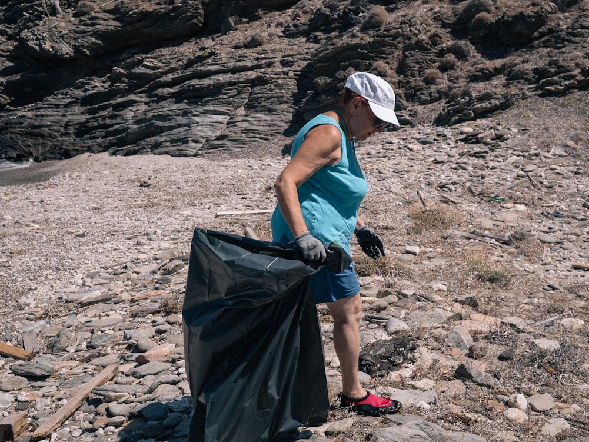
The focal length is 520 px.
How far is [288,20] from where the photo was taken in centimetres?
2304

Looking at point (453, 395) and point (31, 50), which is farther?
point (31, 50)

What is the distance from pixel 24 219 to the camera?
922 cm

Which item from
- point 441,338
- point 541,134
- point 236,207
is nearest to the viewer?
point 441,338

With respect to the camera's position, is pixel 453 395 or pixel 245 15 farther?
pixel 245 15

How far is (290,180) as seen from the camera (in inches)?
91.5

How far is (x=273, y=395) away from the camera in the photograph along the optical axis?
2.44 meters

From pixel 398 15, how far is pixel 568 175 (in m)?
12.2

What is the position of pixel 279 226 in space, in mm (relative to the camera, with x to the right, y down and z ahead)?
(-75, 26, 2608)

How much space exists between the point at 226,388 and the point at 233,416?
0.44 feet

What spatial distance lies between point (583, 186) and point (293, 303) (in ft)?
30.6

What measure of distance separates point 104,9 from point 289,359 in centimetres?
2788

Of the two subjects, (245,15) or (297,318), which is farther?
(245,15)

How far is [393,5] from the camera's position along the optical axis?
20.9 m

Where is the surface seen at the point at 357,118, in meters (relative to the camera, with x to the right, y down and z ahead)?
(0.31, -0.51, 2.58)

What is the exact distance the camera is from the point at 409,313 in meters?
4.63

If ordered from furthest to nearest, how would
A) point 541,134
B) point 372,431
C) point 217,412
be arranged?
point 541,134
point 372,431
point 217,412

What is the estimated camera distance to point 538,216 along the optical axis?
8.73 metres

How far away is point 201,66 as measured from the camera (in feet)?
69.5

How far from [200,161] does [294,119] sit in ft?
12.3

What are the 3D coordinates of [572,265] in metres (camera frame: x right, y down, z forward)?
(3.46, 0.56, 6.41)

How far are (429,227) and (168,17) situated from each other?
2109 cm

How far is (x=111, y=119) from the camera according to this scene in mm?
21641
